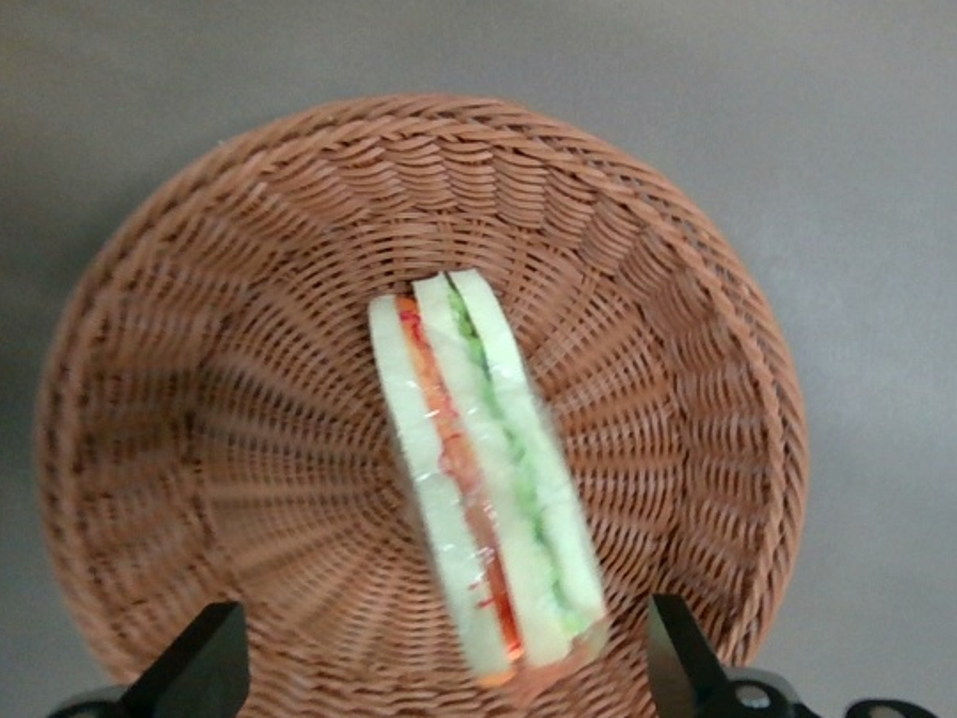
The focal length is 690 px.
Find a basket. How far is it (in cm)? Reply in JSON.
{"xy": [190, 405], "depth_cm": 29.2}
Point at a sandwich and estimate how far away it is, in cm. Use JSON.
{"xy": [486, 472], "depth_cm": 21.9}
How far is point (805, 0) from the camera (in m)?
0.294
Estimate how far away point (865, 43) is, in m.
0.298
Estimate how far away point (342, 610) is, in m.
0.309
